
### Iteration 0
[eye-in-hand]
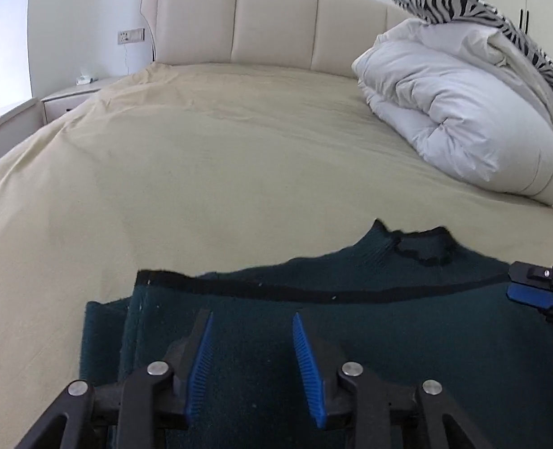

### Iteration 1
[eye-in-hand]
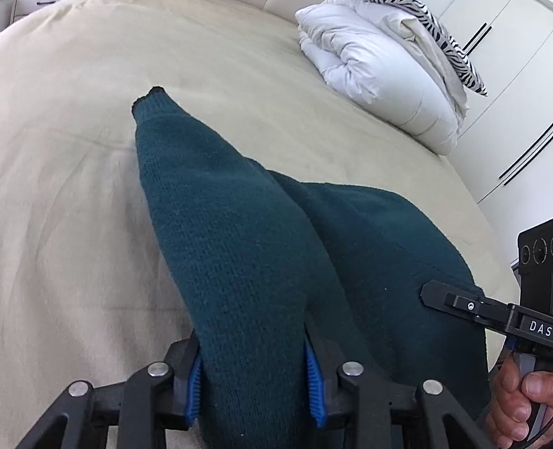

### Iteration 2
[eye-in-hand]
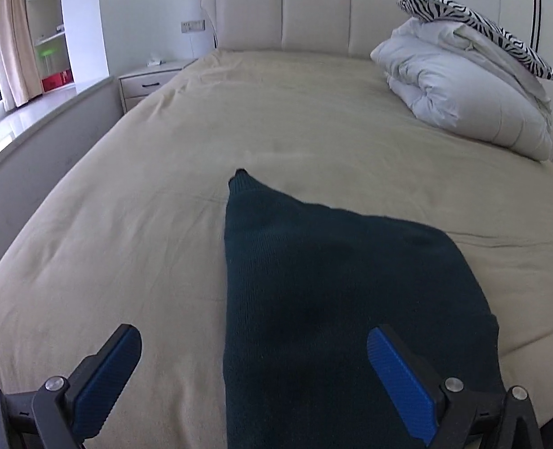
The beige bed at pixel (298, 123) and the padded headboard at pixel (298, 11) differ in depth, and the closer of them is the beige bed.
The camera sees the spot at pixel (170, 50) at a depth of 178.6 cm.
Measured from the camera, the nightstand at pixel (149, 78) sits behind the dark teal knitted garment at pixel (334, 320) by 130.1 cm.
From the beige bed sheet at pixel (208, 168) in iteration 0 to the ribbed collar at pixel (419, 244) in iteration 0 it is 23.3 cm.
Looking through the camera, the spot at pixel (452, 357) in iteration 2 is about 15.9 cm away.
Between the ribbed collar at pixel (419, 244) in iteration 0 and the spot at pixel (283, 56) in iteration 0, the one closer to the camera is the ribbed collar at pixel (419, 244) in iteration 0.
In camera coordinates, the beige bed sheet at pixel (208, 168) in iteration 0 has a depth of 29.9 cm.
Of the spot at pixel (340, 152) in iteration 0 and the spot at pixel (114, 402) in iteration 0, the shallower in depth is the spot at pixel (114, 402) in iteration 0.
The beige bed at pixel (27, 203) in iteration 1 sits 12.1 cm from the camera.
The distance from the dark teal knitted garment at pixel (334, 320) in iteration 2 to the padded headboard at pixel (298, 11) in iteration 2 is 183.2 cm.
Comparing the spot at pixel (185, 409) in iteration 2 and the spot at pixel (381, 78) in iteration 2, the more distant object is the spot at pixel (381, 78) in iteration 2.
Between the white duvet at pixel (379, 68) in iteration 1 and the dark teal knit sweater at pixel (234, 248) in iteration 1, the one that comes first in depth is the dark teal knit sweater.
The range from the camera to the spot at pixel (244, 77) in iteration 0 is 95.7 cm.
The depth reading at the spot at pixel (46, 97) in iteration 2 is 134.0 cm.
